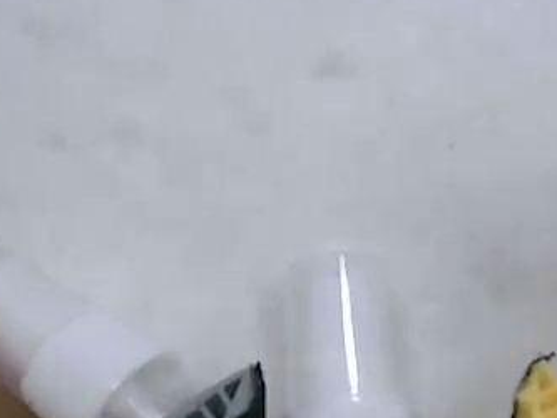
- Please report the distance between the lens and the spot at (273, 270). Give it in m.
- Around 0.139 metres.
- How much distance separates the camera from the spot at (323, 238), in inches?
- I'd estimate 5.4 inches.
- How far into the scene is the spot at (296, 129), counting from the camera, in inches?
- 5.7 inches from the camera.
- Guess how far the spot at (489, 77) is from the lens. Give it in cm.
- It's 13.6 centimetres away.
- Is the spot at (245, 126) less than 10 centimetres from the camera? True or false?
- False
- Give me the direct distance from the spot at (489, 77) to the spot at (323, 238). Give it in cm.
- The distance is about 4.1 centimetres.
